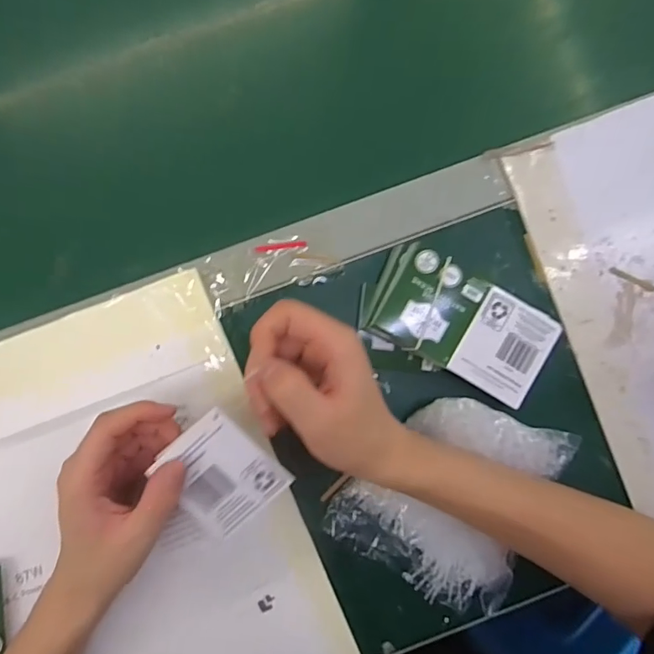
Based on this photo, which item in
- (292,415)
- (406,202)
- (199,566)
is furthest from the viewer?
(406,202)

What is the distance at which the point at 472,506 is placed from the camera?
0.320 metres

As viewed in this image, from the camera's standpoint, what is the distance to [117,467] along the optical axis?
29.8cm

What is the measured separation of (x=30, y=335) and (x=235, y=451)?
7.11 inches

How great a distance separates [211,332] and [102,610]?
203 mm

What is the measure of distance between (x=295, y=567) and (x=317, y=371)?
0.169 m

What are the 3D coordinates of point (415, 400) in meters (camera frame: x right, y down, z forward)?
(0.066, 0.058, 0.382)

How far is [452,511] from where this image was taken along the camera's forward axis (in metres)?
0.318

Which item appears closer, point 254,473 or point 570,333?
point 254,473

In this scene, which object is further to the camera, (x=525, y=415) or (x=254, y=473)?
(x=525, y=415)

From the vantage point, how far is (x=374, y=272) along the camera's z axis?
378mm

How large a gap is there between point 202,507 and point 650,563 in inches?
11.57

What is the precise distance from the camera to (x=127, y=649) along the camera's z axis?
335 millimetres

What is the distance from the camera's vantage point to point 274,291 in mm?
370

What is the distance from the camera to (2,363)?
0.322 meters

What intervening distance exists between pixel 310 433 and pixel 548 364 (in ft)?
0.699

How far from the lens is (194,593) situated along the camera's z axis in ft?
1.130

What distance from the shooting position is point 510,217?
15.93 inches

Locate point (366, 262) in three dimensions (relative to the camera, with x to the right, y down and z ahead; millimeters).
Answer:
(27, -48, 378)

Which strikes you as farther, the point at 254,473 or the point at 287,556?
the point at 287,556

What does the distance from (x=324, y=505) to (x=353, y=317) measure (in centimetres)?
14.6

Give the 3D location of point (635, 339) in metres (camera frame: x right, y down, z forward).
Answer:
(0.238, 0.012, 0.413)

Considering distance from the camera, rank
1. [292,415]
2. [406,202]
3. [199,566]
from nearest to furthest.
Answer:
1. [292,415]
2. [199,566]
3. [406,202]
